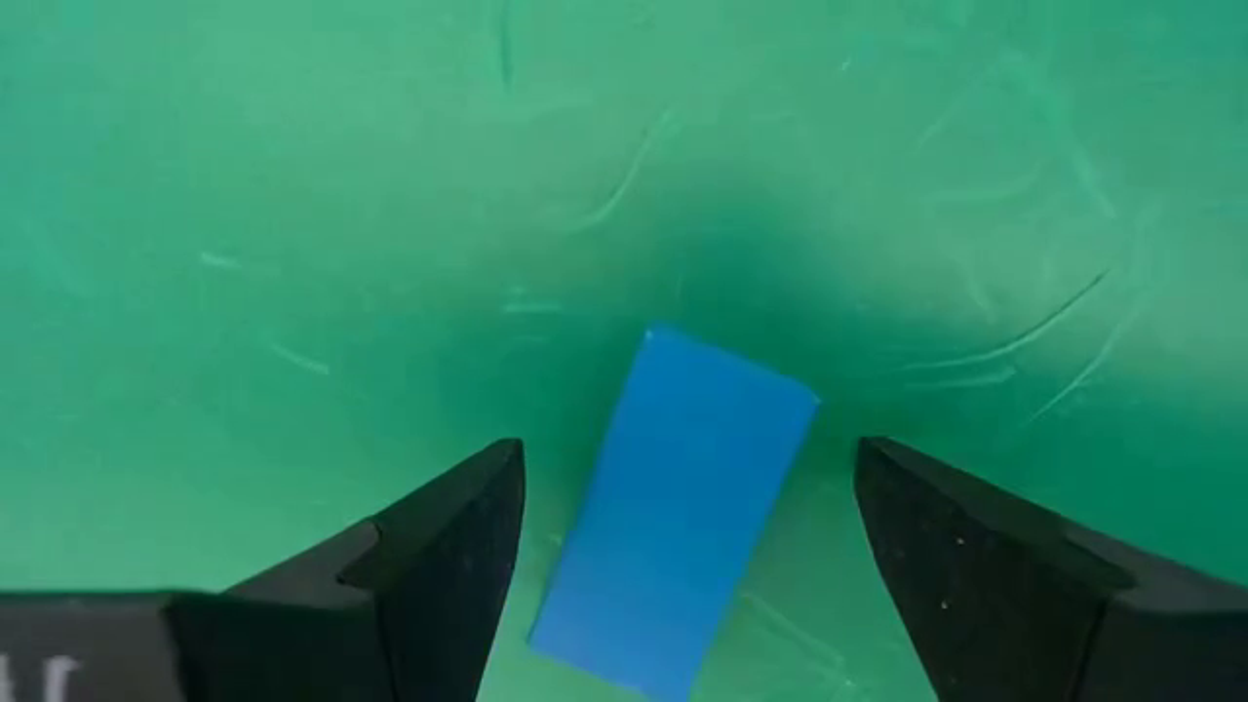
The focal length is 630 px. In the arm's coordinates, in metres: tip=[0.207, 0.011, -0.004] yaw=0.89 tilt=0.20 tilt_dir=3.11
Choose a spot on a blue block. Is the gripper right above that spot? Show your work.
Blue block: pixel (673, 511)
Going straight down, the gripper lands at: (685, 461)
Offset right in the image ~ -0.002 m
Offset up in the image ~ -0.008 m
Image right, in the arm's axes = (cos(yaw), sin(yaw)) = (cos(0.89), sin(0.89)) = (0.629, 0.777)
Image up, in the arm's axes = (-sin(yaw), cos(yaw)) = (-0.777, 0.629)
Move = offset right * image right + offset up * image up = -0.002 * (0.629, 0.777) + (-0.008) * (-0.777, 0.629) = (0.005, -0.007) m
Target = tip + move = (0.207, 0.011) + (0.005, -0.007) = (0.212, 0.004) m
Distance to move = sqrt(0.005**2 + (-0.007)**2) = 0.009 m
Lined up (within 0.02 m)? 0.009 < 0.02, so yes
